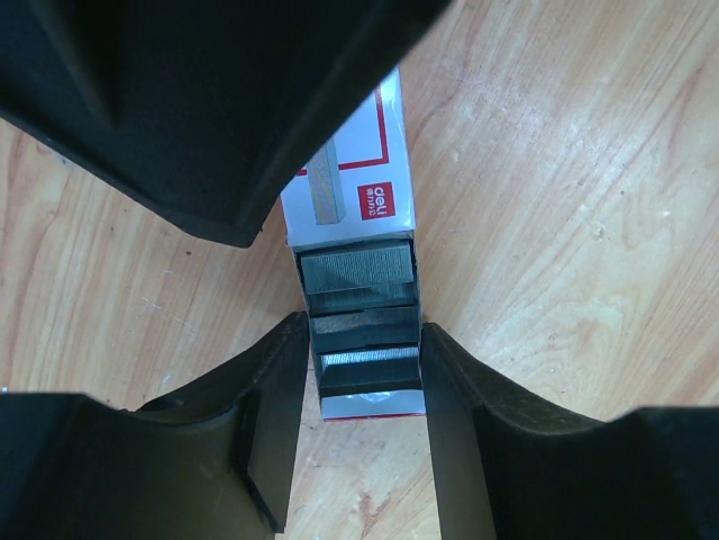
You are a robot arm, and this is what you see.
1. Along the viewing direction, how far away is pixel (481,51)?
About 12.5 cm
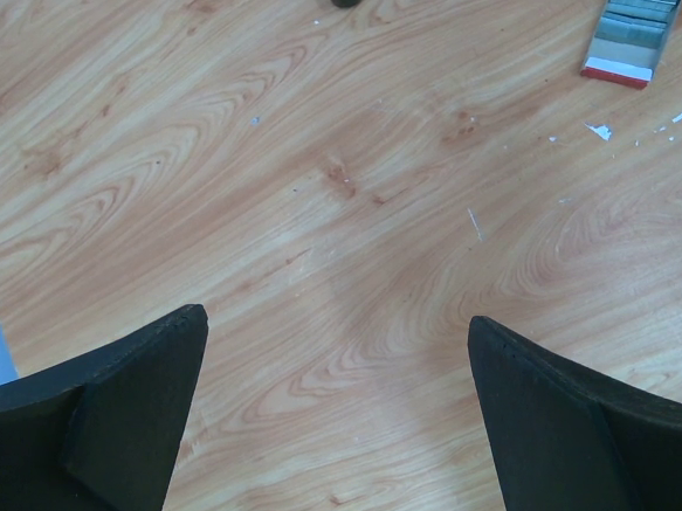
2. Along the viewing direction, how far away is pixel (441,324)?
About 29.8 cm
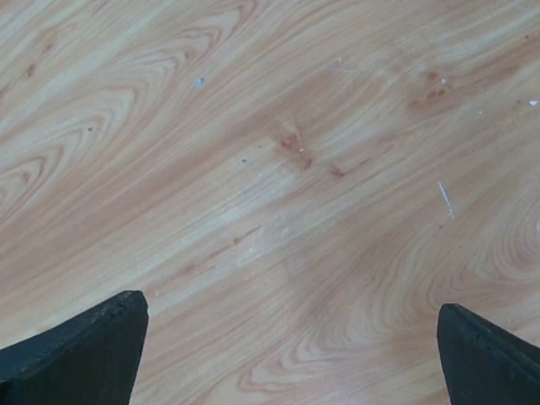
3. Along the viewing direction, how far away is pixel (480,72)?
About 29.2 cm
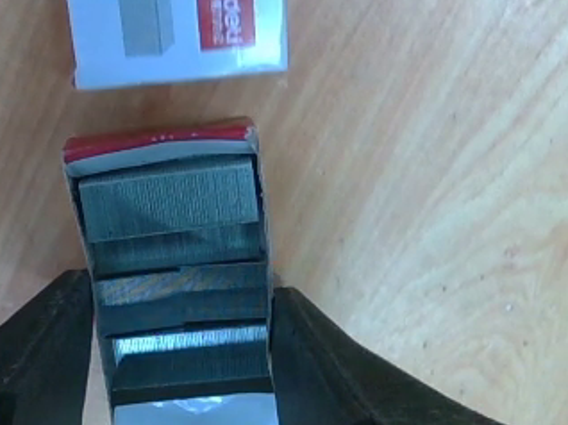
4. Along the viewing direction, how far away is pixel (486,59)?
About 14.2 cm
